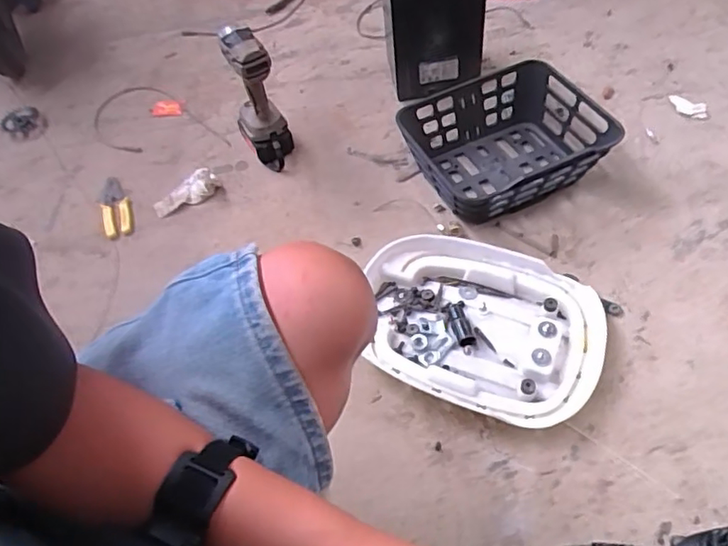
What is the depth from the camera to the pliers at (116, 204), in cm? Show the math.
Edges: (109, 177), (119, 236)
True span across the line of sight ≈ 11.2 cm
Span in pixels = √((119 − 109)² + (236 − 177)²) = 60 px
Focal length ≈ 560 px
Distance = focal length × true span ÷ span in pixels = 560 × 11.2 ÷ 60 = 104.5 cm
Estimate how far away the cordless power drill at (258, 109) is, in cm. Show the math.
Edges: (235, 25), (277, 171)
True span across the line of sight ≈ 27.1 cm
Span in pixels = √((277 − 235)² + (171 − 25)²) = 152 px
Distance = focal length × true span ÷ span in pixels = 560 × 27.1 ÷ 152 = 99.8 cm
